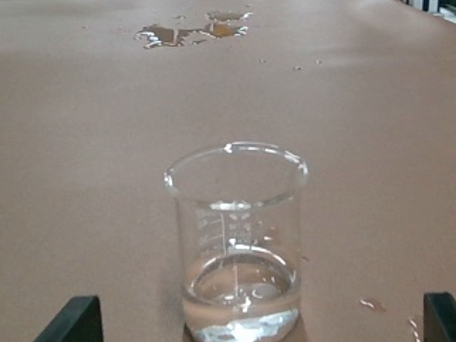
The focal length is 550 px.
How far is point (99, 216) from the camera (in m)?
0.278
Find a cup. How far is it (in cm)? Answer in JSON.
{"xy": [236, 191], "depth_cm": 24.3}
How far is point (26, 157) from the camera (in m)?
0.344
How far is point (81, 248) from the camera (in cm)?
25.2
